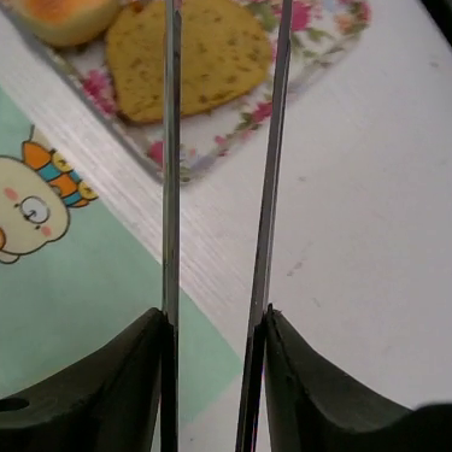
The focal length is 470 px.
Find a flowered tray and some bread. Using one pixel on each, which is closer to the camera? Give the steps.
Flowered tray: at (332, 12), depth ≈ 36.0 cm
Bread: at (66, 6), depth ≈ 26.8 cm
Depths: 26.8 < 36.0
Closer: bread
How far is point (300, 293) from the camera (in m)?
0.36
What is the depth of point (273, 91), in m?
0.35
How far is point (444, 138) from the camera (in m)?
0.39
